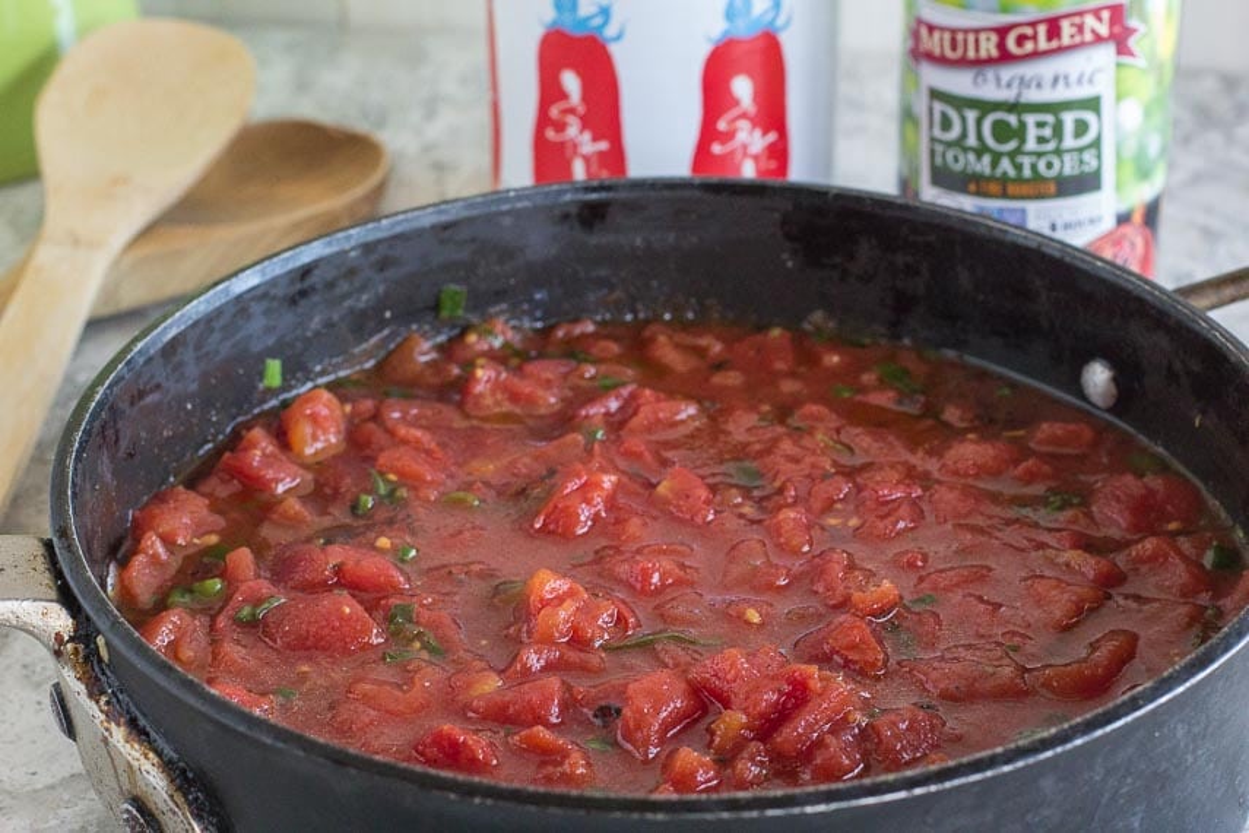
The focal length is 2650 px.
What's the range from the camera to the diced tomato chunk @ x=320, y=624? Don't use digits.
fifty-seven centimetres
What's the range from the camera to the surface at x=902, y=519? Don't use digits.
sixty-one centimetres
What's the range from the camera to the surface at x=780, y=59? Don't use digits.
seventy-four centimetres
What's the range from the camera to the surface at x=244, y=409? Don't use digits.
sixty-seven centimetres
